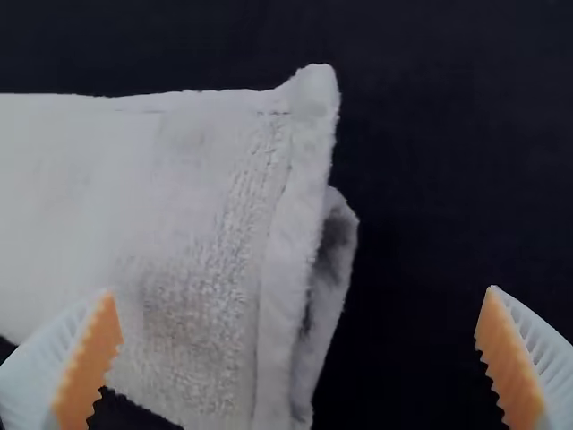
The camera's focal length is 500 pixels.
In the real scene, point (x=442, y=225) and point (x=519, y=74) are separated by 6.2 cm, point to point.
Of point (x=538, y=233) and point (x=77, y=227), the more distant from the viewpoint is point (x=77, y=227).
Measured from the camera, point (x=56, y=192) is 17.5 cm away.
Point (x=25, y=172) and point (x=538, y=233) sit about 19.9 cm from each other.
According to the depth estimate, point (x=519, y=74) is 14.5 cm from the camera.
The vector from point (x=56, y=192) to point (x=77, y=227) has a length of 2.3 cm.
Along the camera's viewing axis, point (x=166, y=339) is 13.9 cm out.
